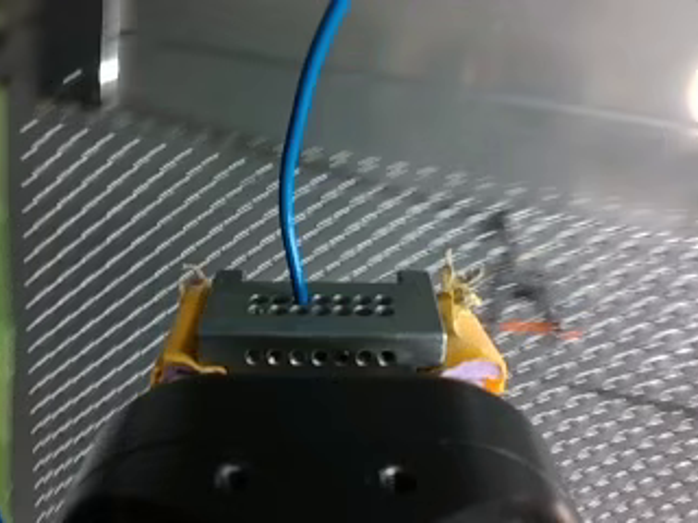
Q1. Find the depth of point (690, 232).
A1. Approximately 17.0 inches.

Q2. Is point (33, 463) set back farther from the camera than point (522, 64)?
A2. Yes.

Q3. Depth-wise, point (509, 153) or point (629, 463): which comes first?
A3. Point (509, 153).

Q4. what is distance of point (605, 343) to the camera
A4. Approximately 18.3 inches.

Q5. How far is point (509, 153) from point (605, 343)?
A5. Approximately 6.0 inches.

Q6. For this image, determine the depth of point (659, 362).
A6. Approximately 18.3 inches.

